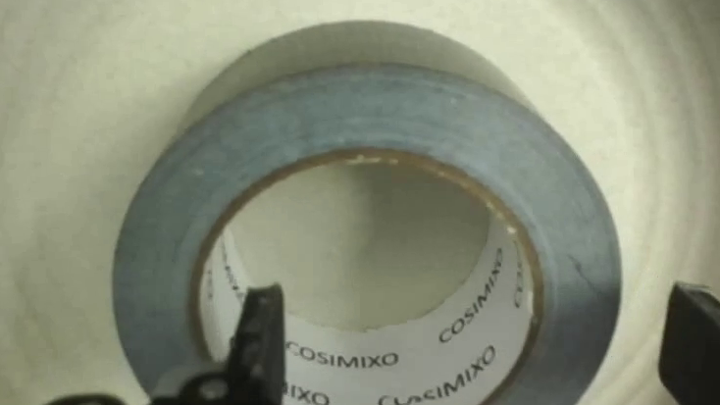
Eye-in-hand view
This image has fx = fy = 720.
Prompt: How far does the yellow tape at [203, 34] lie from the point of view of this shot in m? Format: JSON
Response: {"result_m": null}

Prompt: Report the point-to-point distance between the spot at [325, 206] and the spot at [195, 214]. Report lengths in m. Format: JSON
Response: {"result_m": 0.067}

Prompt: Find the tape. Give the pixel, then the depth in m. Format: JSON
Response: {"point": [369, 106], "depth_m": 0.136}

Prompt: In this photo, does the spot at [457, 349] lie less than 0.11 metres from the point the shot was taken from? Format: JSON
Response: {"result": false}

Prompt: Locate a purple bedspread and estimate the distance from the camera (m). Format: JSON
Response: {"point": null, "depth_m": null}

